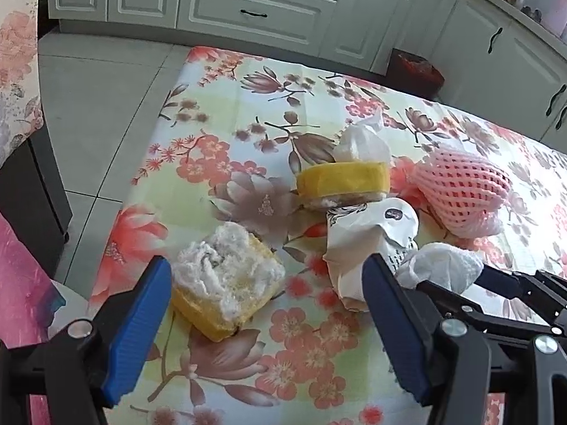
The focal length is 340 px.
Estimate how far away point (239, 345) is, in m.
0.19
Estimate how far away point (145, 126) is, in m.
1.19
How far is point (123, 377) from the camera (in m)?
0.07
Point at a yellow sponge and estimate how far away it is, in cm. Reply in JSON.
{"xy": [225, 288], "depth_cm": 18.8}
